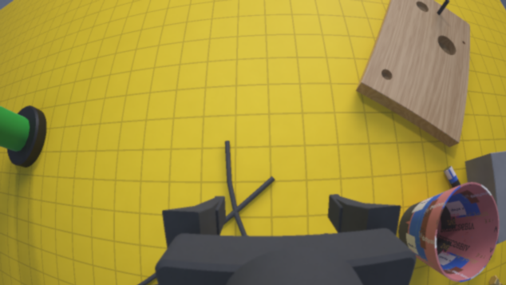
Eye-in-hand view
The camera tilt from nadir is 15 deg.
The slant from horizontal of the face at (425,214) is 81 deg.
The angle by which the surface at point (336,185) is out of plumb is 90 deg.
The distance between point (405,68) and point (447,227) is 17 centimeters.
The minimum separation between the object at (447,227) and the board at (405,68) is 7 centimeters.
